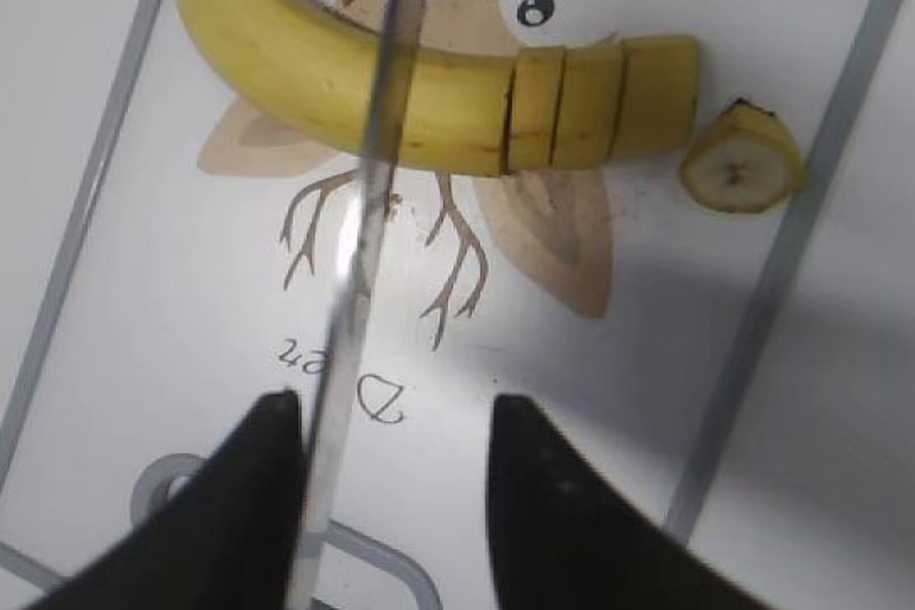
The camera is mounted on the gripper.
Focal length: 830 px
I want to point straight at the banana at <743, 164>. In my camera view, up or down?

up

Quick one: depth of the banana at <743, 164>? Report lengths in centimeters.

21.9 centimeters

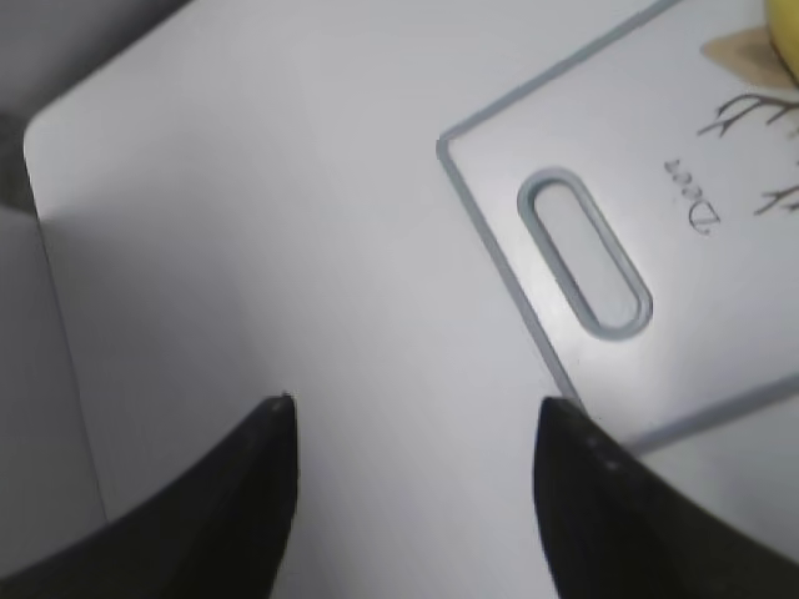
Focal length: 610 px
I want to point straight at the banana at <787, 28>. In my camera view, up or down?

up

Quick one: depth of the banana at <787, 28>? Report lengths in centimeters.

29.7 centimeters

